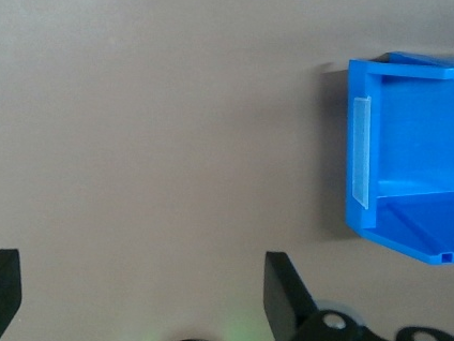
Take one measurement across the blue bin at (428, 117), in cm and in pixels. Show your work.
True span ~ 24.5 cm
Opposite edges: (427, 57), (427, 262)
Span in the image = 262 - 57 = 205 px
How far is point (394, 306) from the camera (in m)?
0.66
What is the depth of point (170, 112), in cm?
59.8
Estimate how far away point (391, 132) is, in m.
0.59
